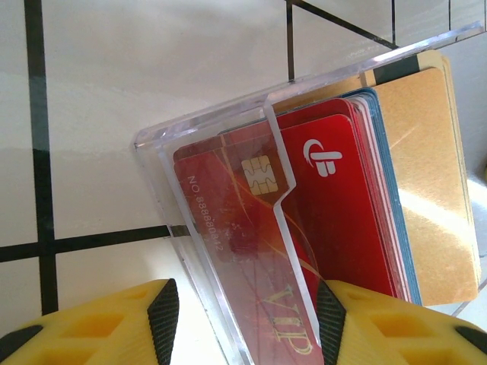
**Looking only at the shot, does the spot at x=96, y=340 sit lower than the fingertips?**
Yes.

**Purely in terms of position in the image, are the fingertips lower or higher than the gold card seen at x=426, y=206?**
Lower.

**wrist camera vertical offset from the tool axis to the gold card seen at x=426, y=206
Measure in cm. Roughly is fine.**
2 centimeters up.

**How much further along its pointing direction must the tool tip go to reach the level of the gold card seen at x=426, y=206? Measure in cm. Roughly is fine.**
About 2 centimeters.

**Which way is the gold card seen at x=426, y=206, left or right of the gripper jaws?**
Right.

